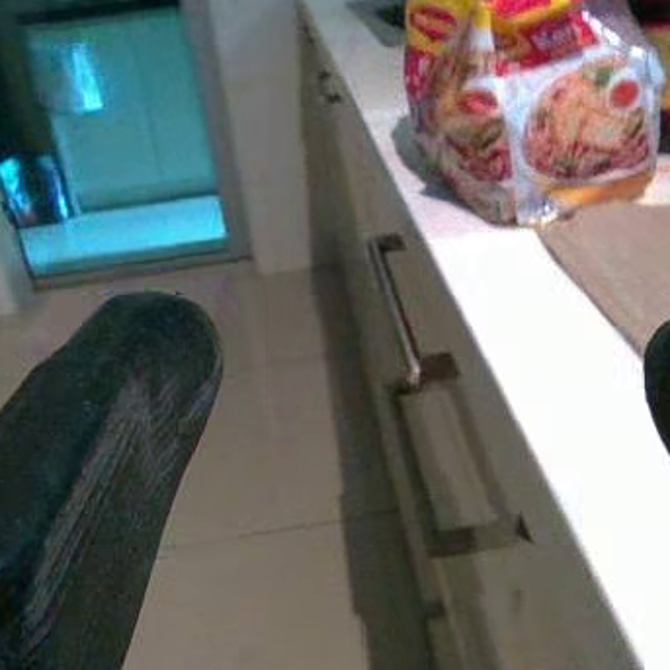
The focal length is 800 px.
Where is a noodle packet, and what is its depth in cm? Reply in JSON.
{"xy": [534, 73], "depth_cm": 35.9}
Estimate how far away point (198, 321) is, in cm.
9.6
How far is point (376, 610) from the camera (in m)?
1.015
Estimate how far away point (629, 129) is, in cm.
37.5
